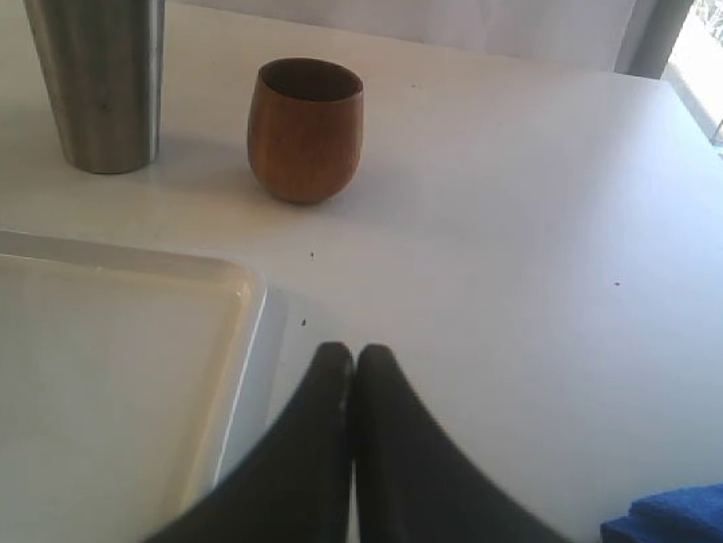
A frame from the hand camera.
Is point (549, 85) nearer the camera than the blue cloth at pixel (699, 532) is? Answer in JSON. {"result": false}
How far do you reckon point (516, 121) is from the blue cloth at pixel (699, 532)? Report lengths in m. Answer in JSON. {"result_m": 0.406}
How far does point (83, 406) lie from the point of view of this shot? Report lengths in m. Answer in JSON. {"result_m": 0.294}
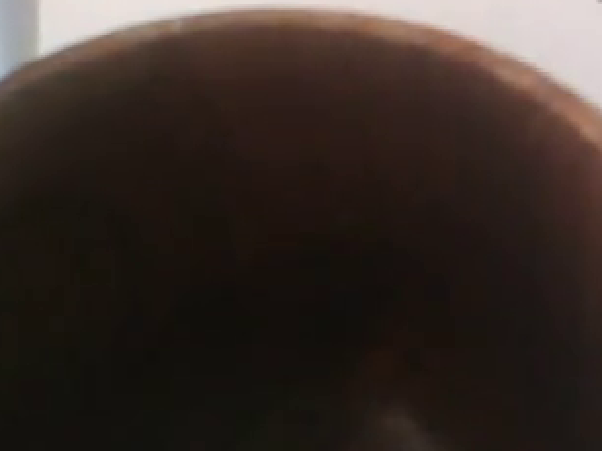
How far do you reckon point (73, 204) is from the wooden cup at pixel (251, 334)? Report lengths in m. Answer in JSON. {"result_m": 0.023}
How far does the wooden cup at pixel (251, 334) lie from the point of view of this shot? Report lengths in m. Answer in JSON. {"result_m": 0.101}
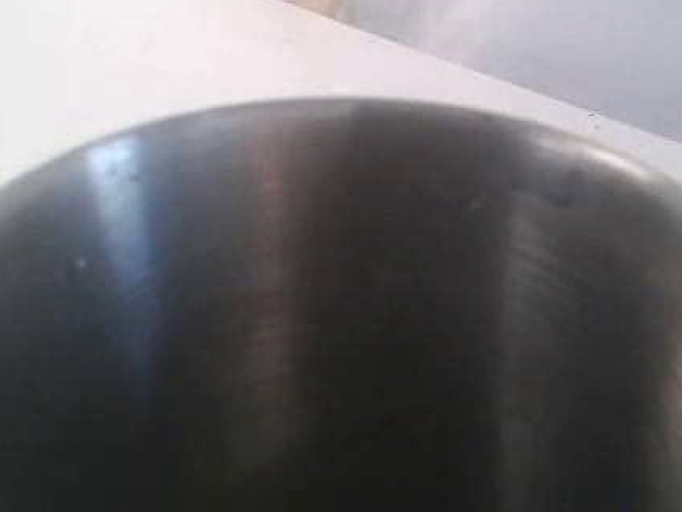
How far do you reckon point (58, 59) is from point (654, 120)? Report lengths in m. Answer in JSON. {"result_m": 0.347}
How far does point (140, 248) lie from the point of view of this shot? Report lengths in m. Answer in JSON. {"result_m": 0.110}
